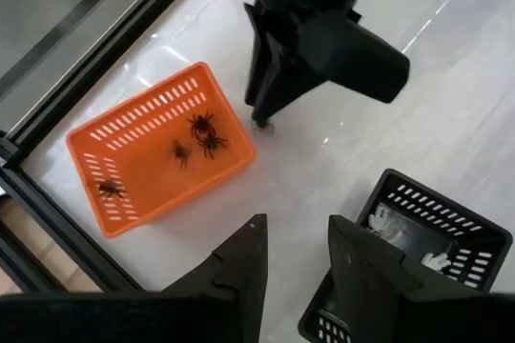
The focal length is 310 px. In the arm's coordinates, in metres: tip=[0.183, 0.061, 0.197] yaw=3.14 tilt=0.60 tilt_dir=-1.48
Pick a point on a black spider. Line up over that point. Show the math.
Black spider: pixel (212, 142)
Spot straight below the gripper: (295, 243)
Gap right in the image ≈ -0.087 m
Gap up in the image ≈ 0.106 m
Image right, in the arm's axes = (cos(yaw), sin(yaw)) = (cos(3.14), sin(3.14)) = (-1.000, 0.002)
Image up, in the arm's axes = (-sin(yaw), cos(yaw)) = (-0.002, -1.000)
Move = gap right · image right + gap up · image up = -0.087 · (-1.000, 0.002) + 0.106 · (-0.002, -1.000) = (0.087, -0.106) m
Goal = tip + move = (0.183, 0.061) + (0.087, -0.106) = (0.270, -0.045) m
Length of the move = √(0.087² + (-0.106)²) = 0.137 m
Lined up before the move (within 0.02 m)? 0.137 ≥ 0.02, so no
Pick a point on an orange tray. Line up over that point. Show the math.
Orange tray: pixel (120, 146)
Spot straight below the gripper: (295, 243)
Gap right in the image ≈ -0.186 m
Gap up in the image ≈ 0.102 m
Image right, in the arm's axes = (cos(yaw), sin(yaw)) = (cos(3.14), sin(3.14)) = (-1.000, 0.002)
Image up, in the arm's axes = (-sin(yaw), cos(yaw)) = (-0.002, -1.000)
Move = gap right · image right + gap up · image up = -0.186 · (-1.000, 0.002) + 0.102 · (-0.002, -1.000) = (0.186, -0.102) m
Goal = tip + move = (0.183, 0.061) + (0.186, -0.102) = (0.369, -0.041) m
Length of the move = √(0.186² + (-0.102)²) = 0.212 m
Lined up before the move (within 0.02 m)? 0.212 ≥ 0.02, so no
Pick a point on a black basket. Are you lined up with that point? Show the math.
Black basket: pixel (442, 228)
Spot straight below the gripper: (295, 243)
Gap right in the image ≈ 0.138 m
Gap up in the image ≈ 0.012 m
Image right, in the arm's axes = (cos(yaw), sin(yaw)) = (cos(3.14), sin(3.14)) = (-1.000, 0.002)
Image up, in the arm's axes = (-sin(yaw), cos(yaw)) = (-0.002, -1.000)
Move = gap right · image right + gap up · image up = 0.138 · (-1.000, 0.002) + 0.012 · (-0.002, -1.000) = (-0.138, -0.012) m
Goal = tip + move = (0.183, 0.061) + (-0.138, -0.012) = (0.045, 0.049) m
Length of the move = √((-0.138)² + (-0.012)²) = 0.139 m
Lined up (within 0.02 m)? 0.139 ≥ 0.02, so no
